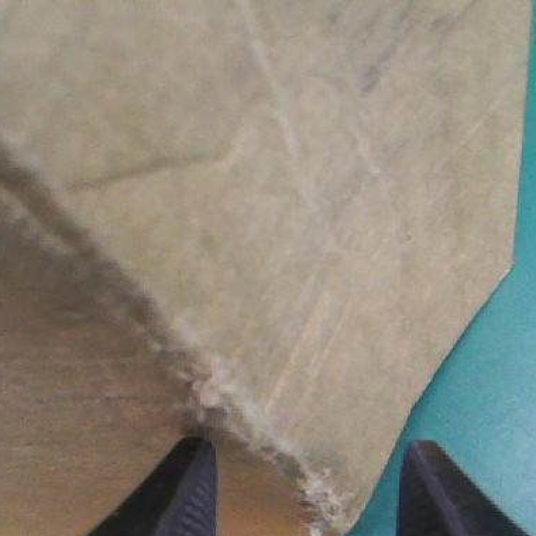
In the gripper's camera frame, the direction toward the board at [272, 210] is up.
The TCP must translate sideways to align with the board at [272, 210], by 0.5 centimetres to the left.
